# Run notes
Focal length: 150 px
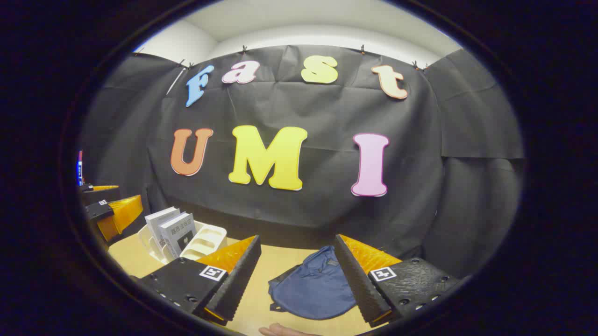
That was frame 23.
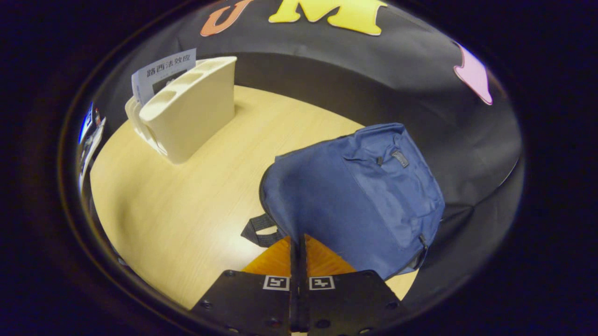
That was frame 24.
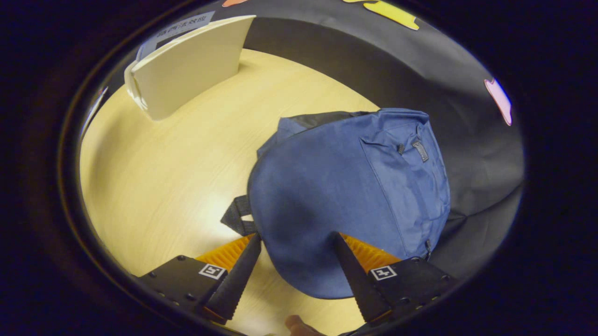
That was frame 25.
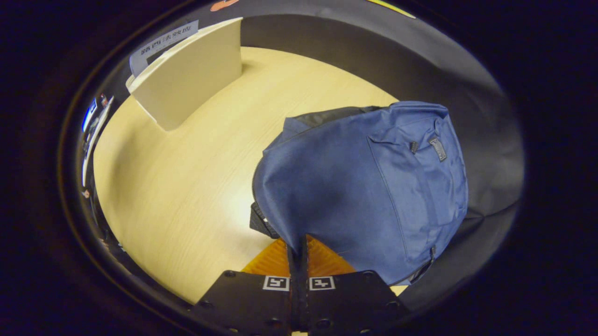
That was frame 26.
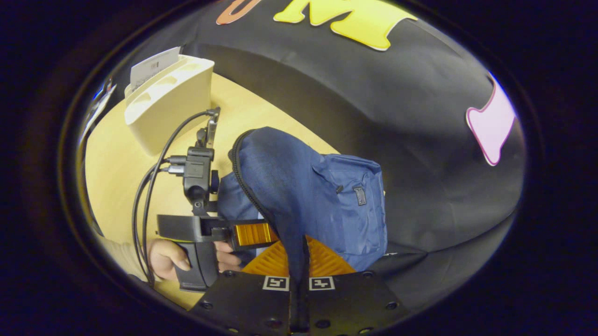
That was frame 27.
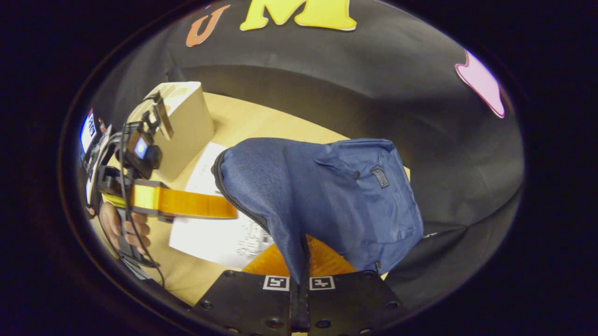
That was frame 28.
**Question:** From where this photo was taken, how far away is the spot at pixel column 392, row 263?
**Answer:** 19.2 centimeters.

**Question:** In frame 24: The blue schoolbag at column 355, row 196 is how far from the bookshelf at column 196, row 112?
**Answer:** 32.0 centimeters.

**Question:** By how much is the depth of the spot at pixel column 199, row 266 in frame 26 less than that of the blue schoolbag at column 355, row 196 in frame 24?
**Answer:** 7.7 centimeters.

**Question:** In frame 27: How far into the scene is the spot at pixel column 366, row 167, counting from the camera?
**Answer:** 29.5 centimeters.

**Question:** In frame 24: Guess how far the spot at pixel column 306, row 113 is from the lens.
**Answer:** 39.2 centimeters.

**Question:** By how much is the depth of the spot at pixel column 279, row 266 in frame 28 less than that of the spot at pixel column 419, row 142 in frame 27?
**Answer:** 15.8 centimeters.

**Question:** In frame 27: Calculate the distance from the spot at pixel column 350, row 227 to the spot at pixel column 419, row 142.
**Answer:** 25.3 centimeters.

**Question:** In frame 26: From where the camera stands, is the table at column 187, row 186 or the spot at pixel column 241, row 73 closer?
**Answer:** The table at column 187, row 186.

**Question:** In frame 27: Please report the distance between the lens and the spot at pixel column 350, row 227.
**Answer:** 26.2 centimeters.

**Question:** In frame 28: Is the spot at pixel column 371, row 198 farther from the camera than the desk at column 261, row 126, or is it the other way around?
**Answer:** The desk at column 261, row 126.

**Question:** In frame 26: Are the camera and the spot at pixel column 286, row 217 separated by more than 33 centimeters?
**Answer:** No.

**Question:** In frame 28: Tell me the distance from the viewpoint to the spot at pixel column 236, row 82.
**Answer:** 37.9 centimeters.

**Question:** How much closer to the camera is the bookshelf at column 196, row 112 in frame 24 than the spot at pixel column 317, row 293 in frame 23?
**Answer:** 13.4 centimeters.

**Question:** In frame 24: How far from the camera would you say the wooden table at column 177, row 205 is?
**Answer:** 20.6 centimeters.

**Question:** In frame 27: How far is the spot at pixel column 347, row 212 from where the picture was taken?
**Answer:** 27.4 centimeters.

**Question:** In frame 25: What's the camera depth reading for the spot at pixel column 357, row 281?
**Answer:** 7.6 centimeters.

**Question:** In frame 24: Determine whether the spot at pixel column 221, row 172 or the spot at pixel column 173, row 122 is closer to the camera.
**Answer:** The spot at pixel column 173, row 122.

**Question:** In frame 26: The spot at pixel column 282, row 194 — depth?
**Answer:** 15.7 centimeters.

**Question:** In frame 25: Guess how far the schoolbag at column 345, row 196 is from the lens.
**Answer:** 16.6 centimeters.

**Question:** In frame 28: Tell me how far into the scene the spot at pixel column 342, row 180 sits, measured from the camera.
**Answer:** 25.7 centimeters.

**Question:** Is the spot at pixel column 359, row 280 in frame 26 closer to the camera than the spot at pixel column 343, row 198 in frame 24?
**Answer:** Yes.

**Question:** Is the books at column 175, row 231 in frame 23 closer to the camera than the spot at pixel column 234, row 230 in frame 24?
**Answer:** No.

